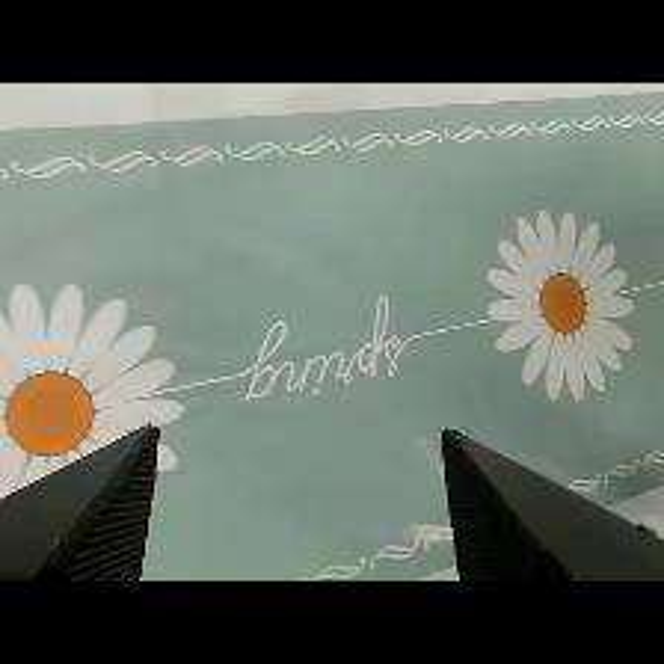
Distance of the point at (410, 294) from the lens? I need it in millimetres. 401 mm
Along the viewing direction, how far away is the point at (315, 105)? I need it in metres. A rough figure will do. 0.39 m
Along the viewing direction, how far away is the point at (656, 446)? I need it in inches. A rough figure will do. 18 in
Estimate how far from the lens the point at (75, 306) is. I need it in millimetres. 327 mm
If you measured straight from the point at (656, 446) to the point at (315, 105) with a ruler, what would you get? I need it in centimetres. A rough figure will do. 31 cm
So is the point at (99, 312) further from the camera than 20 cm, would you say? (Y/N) Y
